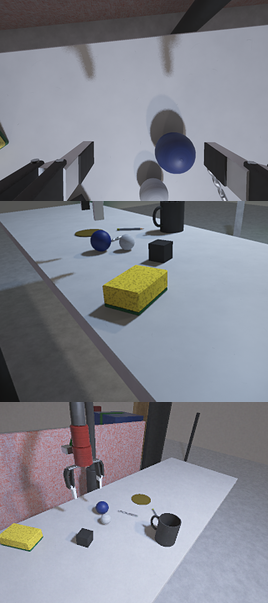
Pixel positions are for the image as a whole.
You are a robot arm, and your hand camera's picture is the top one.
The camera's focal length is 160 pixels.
[request] How far to the side of the end effector does the drill bit lie? (in m) Format: JSON Positive means right.
[reply] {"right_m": 0.120}
[request] Which way is the ball seen at (x=175, y=153) from the gripper, left or right? Format: JSON
[reply] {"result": "right"}
[request] For the hand to aim right at the drill bit, up or down according to its camera? Format: JSON
[reply] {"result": "down"}
[request] Quick one: in the hand's frame, is the ball seen at (x=175, y=153) up or down from the tool line, and how far? (in m) Format: JSON Use signs: + is down.
[reply] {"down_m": 0.020}
[request] How far should I advance the hand so its fingertips are level with the drill bit? (in m) Format: JSON
[reply] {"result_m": 0.110}
[request] Would the ball seen at (x=175, y=153) remain out ahead of the end effector after it moves 0.04 m forward? Format: JSON
[reply] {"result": true}
